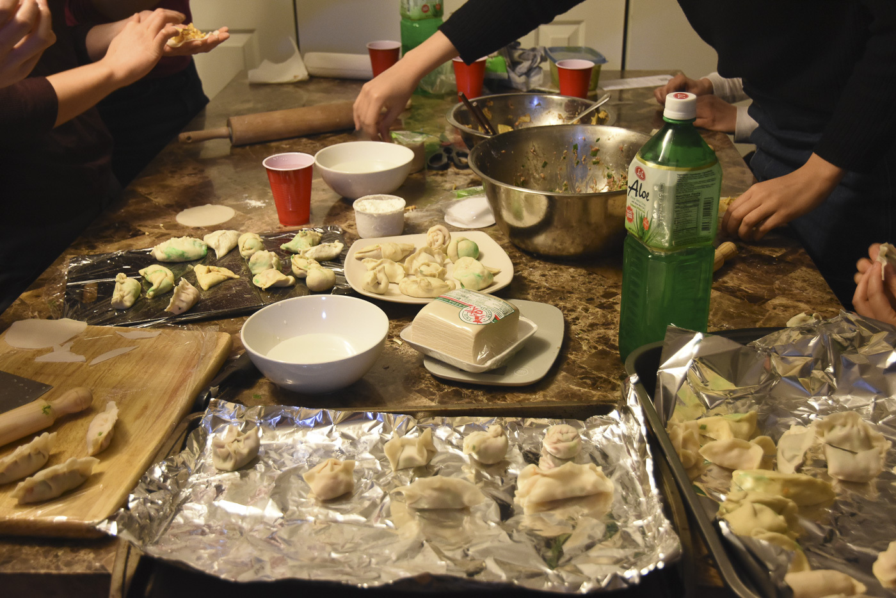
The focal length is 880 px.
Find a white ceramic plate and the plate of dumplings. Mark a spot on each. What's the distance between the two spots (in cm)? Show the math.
White ceramic plate: pixel (418, 241), depth ≈ 122.3 cm
Plate of dumplings: pixel (427, 264), depth ≈ 114.9 cm
Gap across the image ≈ 3.8 cm
Depth gap = 122.3 - 114.9 = 7.4 cm
Straight-line distance = √(gap across the image² + depth gap²) = √(3.8² + 7.4²) = 8.3 cm
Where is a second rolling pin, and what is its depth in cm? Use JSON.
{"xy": [278, 125], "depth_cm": 166.5}
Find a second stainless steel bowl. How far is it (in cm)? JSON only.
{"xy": [559, 185], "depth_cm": 133.9}
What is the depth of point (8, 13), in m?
0.98
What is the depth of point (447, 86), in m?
2.00
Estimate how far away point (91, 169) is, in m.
1.48
